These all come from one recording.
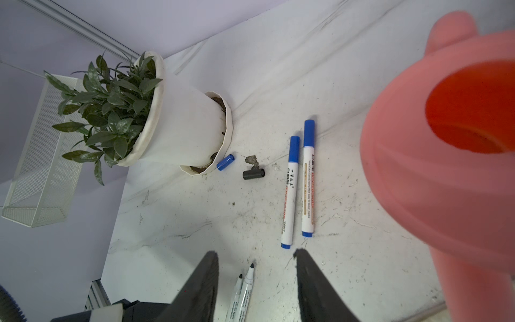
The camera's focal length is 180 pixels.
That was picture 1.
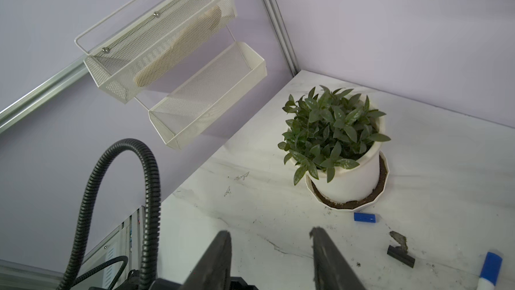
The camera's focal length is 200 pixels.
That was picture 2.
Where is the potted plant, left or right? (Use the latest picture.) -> Right
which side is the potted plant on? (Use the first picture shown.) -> Left
